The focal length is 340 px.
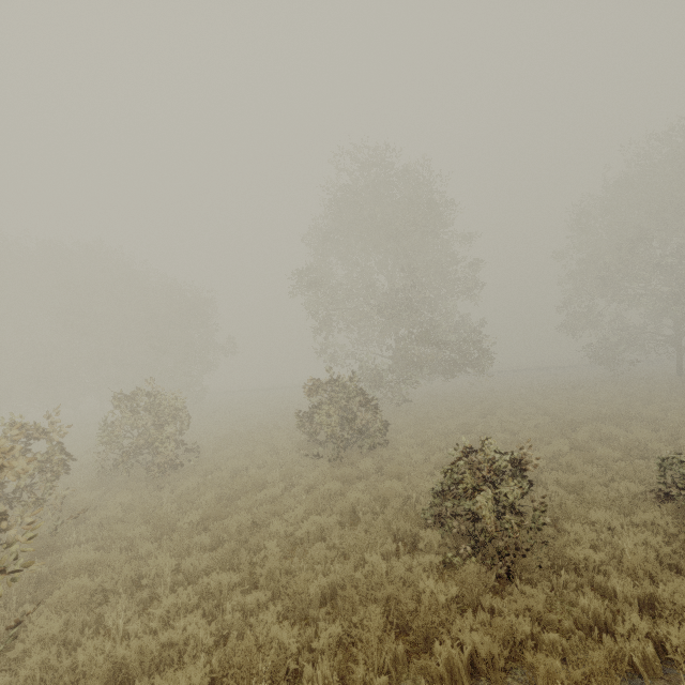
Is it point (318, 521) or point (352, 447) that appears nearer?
point (318, 521)

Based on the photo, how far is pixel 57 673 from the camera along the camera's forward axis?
14.6 feet

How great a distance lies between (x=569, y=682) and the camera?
3.44 meters

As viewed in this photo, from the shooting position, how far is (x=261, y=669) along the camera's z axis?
418 centimetres

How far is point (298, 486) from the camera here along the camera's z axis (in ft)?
34.1

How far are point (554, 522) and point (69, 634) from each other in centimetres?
934

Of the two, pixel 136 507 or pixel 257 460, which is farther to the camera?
pixel 257 460

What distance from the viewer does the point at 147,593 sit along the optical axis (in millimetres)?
6203

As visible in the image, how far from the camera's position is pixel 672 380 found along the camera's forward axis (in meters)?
24.5

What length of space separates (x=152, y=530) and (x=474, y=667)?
7328 mm

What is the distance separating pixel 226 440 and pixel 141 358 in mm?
21022

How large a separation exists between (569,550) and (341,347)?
2165cm

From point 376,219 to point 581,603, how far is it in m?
21.3

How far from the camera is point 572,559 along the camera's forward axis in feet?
19.3

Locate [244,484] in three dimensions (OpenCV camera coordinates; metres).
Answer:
(-3.15, 4.56, 11.01)

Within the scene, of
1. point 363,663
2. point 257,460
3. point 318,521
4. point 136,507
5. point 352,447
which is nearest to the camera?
point 363,663

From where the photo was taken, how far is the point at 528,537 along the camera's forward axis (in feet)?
21.6

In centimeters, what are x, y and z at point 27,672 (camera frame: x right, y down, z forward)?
(-391, 410, 425)

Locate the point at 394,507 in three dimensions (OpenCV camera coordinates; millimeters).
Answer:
(1269, 4044, 8375)

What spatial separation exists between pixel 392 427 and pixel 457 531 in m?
10.5

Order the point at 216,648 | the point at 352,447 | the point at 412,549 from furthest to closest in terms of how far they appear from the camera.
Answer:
the point at 352,447 → the point at 412,549 → the point at 216,648

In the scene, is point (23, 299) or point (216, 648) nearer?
point (216, 648)

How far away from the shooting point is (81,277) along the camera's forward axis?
31047 mm
